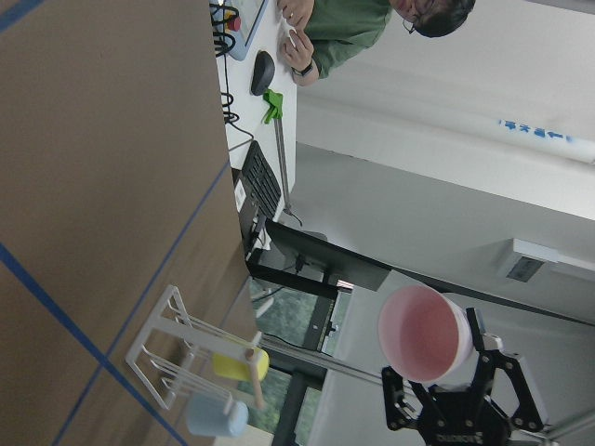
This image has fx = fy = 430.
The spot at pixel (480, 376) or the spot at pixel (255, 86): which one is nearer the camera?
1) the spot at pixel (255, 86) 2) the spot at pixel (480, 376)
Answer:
2
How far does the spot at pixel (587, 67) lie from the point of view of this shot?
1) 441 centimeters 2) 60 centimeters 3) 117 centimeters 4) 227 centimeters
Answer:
4
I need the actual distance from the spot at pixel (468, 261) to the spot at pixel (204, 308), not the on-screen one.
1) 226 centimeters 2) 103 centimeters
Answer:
1
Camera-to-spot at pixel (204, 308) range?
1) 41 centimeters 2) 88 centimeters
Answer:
2
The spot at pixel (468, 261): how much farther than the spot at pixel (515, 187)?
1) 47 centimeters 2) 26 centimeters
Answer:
1
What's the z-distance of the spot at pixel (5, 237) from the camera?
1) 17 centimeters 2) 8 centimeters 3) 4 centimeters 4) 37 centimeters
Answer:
4
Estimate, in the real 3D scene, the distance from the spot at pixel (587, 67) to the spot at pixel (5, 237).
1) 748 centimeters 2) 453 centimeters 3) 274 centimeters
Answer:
3
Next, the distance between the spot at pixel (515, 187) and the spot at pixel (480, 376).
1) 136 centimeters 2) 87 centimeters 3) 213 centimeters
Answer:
3
